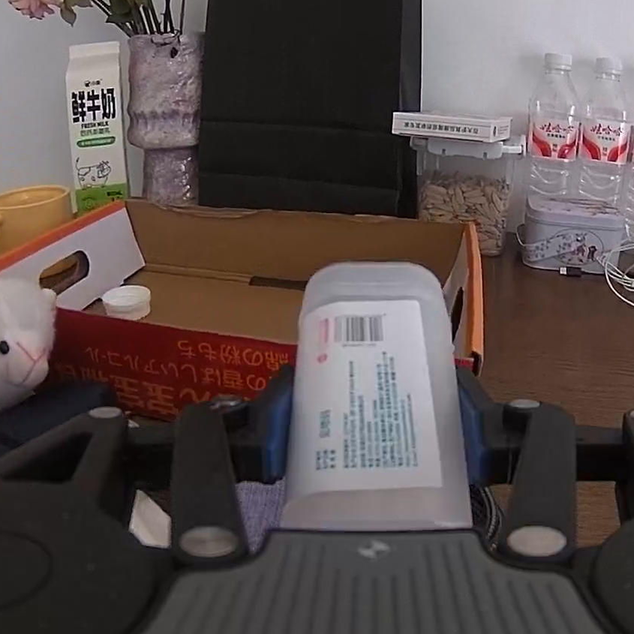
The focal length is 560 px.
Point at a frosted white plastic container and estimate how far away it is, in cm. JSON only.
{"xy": [405, 451], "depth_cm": 9.7}
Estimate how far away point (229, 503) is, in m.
0.06
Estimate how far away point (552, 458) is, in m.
0.07
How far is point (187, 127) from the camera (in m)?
0.67
